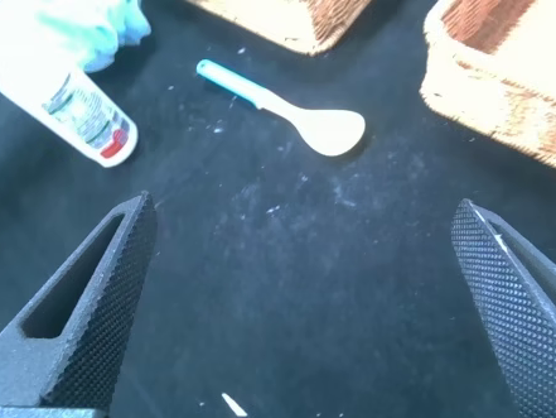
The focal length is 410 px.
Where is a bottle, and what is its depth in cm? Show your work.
Position in the image: (42, 81)
Edges: (27, 110), (71, 62)
Span in pixels = √((71 − 27)² + (110 − 62)²) = 65 px
True span ≈ 5.1 cm
Depth = focal length × true span / span in pixels = 410 × 5.1 / 65 = 32.2 cm
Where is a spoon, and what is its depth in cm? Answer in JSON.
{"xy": [330, 128], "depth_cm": 33.6}
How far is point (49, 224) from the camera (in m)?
0.397
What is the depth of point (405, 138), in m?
0.320
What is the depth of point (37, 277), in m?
0.379
